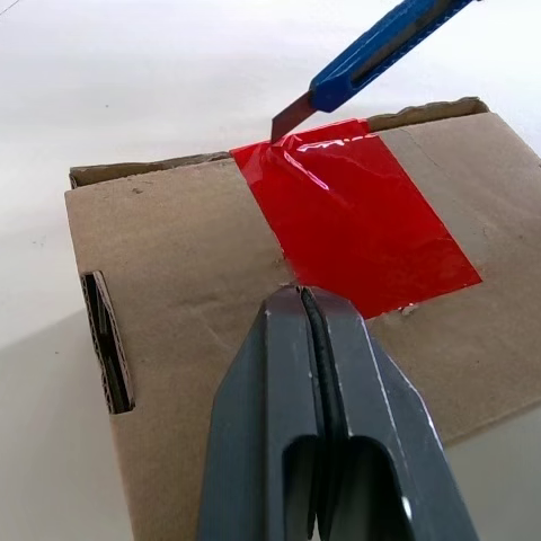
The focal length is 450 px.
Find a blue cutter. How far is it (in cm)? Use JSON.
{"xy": [402, 28], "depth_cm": 11.5}
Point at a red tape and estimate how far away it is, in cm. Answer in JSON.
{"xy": [360, 236], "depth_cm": 12.3}
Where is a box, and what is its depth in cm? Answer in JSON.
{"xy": [179, 259], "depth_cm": 11.2}
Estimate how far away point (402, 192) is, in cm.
13.4
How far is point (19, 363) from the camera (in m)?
0.132
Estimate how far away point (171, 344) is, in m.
0.099
